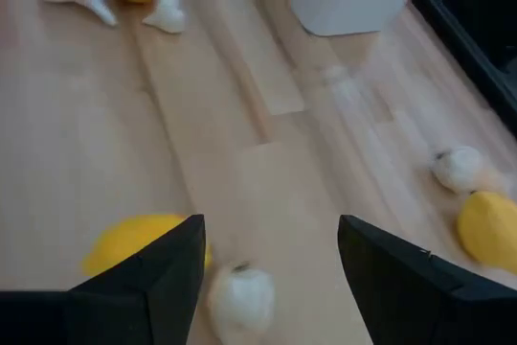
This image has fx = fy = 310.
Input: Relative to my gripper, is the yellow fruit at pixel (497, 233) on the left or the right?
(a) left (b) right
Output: b
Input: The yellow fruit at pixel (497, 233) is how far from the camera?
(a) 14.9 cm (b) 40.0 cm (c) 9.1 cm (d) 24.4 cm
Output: d
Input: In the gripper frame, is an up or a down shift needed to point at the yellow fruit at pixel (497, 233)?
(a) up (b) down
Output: b
